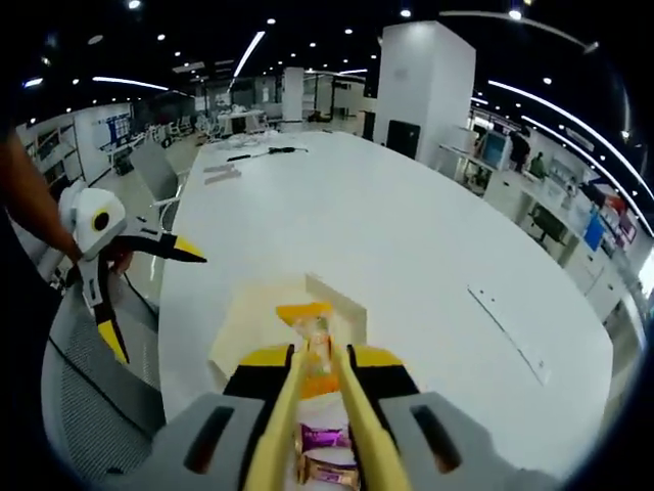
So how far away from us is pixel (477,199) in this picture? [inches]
Looks like 30.2 in.

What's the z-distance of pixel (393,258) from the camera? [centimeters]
Approximately 43.5 cm.

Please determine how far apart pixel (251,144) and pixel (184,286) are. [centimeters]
I get 107.5 cm.

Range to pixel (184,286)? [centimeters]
Depth: 33.8 cm.

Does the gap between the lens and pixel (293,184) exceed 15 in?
yes

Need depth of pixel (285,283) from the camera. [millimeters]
Looks like 333 mm.

